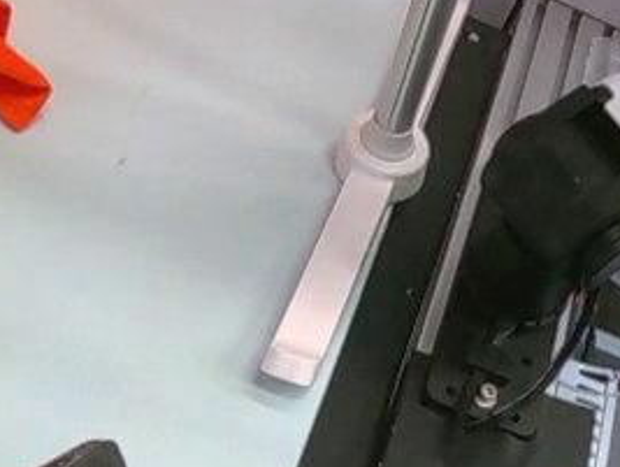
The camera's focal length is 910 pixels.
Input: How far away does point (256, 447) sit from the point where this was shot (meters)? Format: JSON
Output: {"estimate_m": 0.476}
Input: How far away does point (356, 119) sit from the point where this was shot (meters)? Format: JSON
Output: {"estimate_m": 0.607}
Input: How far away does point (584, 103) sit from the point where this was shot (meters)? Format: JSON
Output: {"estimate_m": 0.464}
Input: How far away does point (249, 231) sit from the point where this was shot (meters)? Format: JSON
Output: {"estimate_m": 0.562}
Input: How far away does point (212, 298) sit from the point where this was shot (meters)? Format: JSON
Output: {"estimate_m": 0.527}
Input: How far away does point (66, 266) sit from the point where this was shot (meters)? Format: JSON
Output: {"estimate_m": 0.518}
